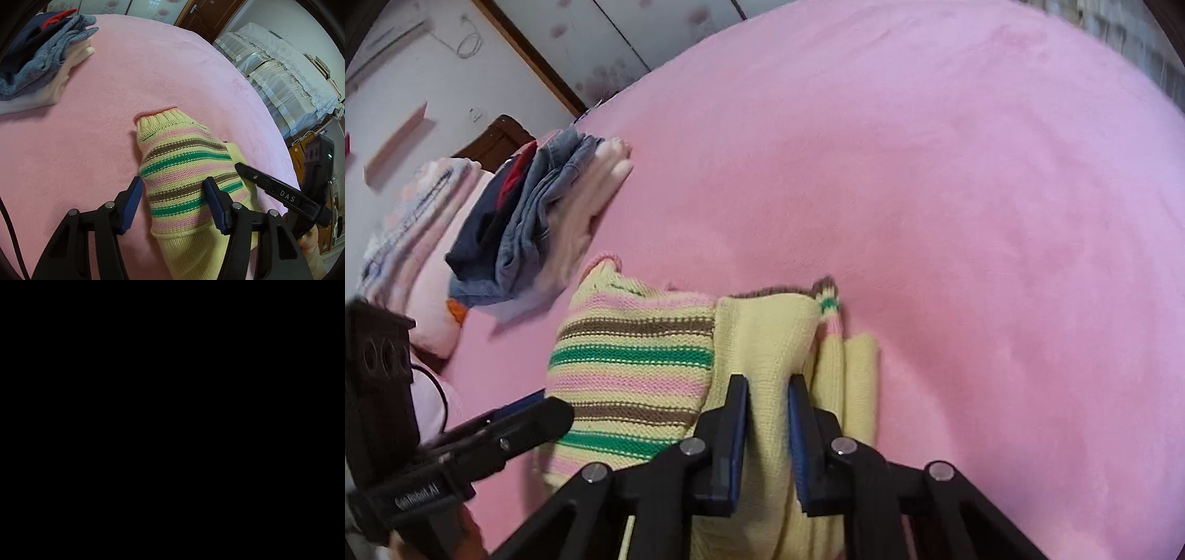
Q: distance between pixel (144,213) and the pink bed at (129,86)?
Approx. 21.0 centimeters.
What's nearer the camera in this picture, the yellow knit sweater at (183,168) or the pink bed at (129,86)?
The yellow knit sweater.
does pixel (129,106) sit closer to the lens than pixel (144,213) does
Nope.
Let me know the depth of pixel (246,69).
Approx. 101.4 centimeters.
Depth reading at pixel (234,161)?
Approx. 18.5 centimeters.
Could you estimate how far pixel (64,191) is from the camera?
Approx. 10.3 centimeters.
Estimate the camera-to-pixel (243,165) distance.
Approx. 17.4 centimeters.
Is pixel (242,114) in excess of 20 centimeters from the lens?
Yep.
